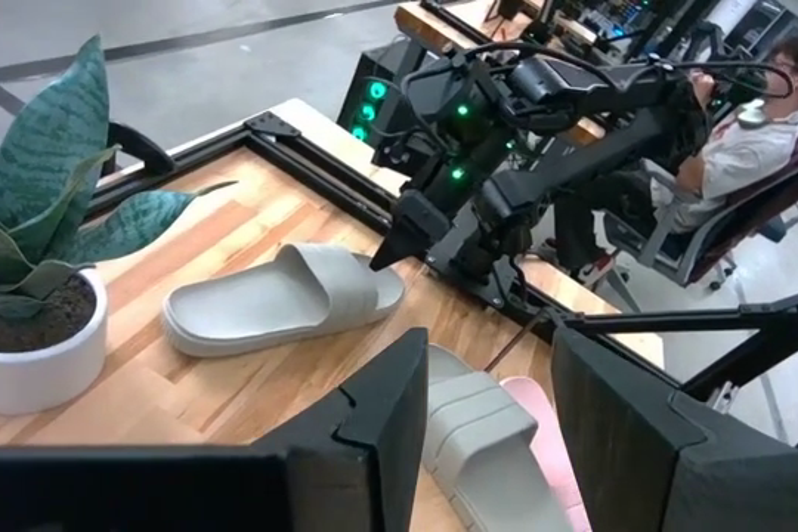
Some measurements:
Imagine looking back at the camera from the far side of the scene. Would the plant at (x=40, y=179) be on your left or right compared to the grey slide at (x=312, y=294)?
Right
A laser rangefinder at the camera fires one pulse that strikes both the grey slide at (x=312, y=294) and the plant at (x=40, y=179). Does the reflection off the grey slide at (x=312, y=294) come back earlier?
No
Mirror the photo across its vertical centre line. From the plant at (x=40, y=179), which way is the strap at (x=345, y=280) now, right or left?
Left
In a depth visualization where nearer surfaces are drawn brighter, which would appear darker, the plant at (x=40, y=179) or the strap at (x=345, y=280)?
The strap
